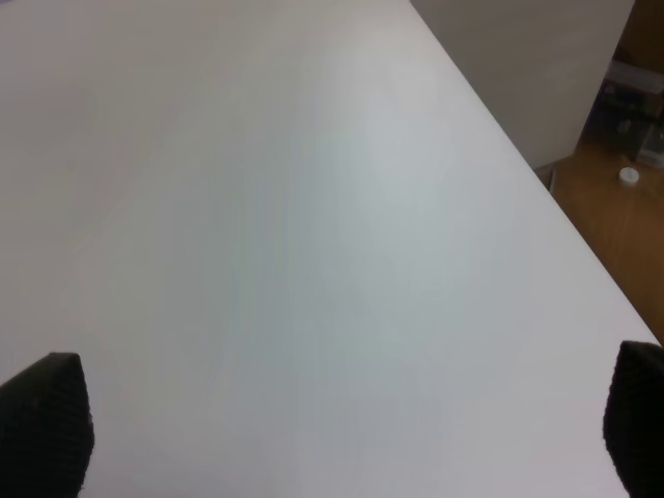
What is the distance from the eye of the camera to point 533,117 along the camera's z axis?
46.35 inches

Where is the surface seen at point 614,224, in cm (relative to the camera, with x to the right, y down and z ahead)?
(64.8, -5.8, 147.4)

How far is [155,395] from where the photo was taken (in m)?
0.352

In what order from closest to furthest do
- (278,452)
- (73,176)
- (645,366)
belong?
(645,366)
(278,452)
(73,176)

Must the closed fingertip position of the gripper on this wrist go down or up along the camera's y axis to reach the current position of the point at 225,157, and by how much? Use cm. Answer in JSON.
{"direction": "up", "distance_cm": 9.8}

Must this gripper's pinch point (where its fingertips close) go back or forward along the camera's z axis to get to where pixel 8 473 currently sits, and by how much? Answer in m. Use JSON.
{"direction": "back", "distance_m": 0.028}

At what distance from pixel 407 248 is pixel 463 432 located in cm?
12.4

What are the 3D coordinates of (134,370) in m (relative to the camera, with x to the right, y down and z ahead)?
(-0.113, 0.069, 0.361)

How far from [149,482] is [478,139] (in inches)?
12.61

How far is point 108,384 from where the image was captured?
1.169 feet

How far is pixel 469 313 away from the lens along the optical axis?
383mm

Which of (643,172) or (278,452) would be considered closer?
(278,452)

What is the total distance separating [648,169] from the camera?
1573 mm

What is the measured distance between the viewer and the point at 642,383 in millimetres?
110

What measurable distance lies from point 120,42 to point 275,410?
365 millimetres

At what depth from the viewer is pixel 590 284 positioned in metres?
0.396

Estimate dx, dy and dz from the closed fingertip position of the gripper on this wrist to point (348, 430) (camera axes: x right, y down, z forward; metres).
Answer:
(0.005, 0.067, 0.220)

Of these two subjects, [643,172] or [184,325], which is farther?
[643,172]

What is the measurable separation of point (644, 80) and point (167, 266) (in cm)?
146.1

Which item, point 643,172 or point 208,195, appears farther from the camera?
point 643,172

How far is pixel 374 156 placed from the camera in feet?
1.520

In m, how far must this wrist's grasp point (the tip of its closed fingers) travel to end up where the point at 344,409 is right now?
0.234

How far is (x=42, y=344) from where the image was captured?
1.217ft

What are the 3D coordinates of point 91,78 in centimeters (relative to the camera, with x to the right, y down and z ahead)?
(-19.6, -13.9, 51.6)

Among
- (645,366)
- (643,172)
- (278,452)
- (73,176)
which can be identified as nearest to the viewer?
(645,366)

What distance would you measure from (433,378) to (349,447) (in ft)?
0.204

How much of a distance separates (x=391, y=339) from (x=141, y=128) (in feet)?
0.838
